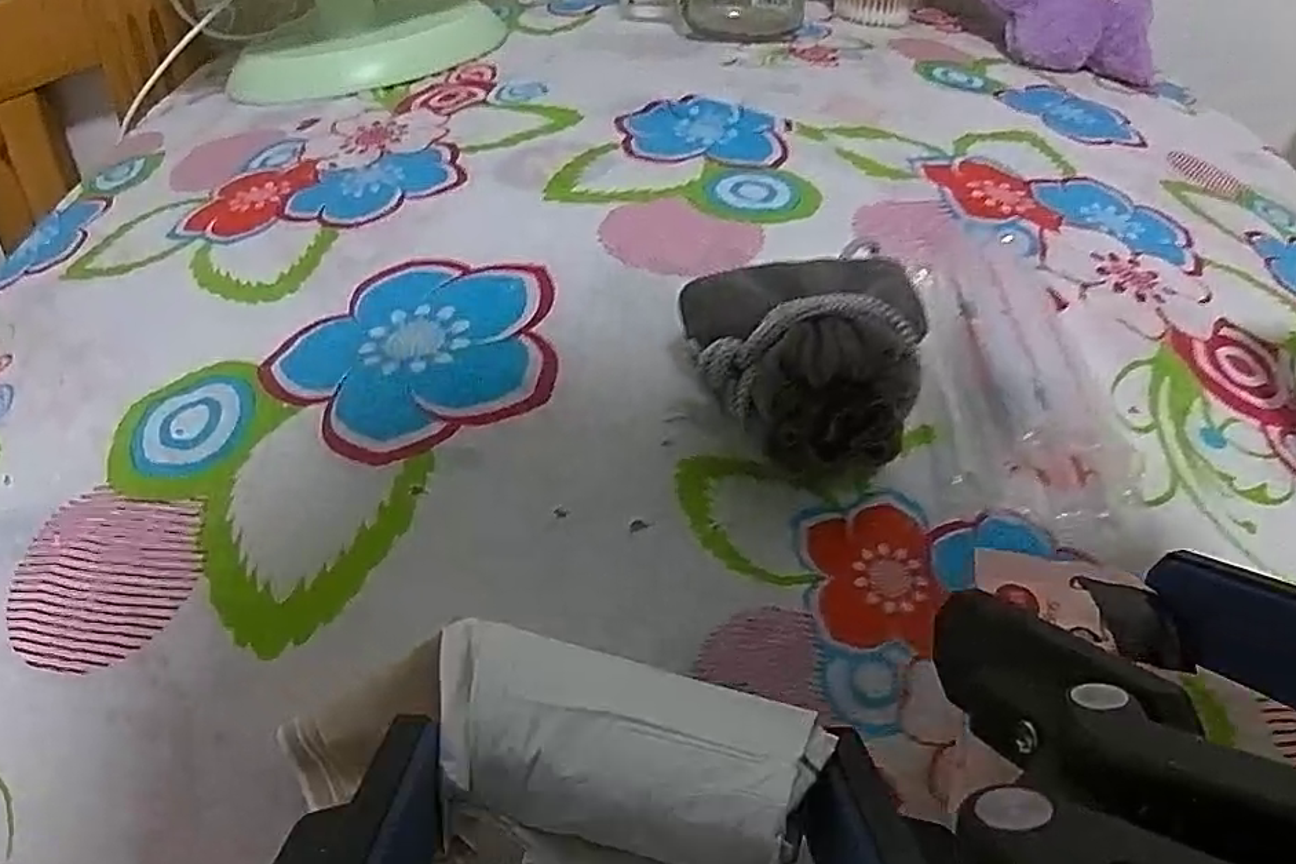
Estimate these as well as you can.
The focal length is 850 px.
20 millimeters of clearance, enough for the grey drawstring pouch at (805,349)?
no
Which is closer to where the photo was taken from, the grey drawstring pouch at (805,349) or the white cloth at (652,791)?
the white cloth
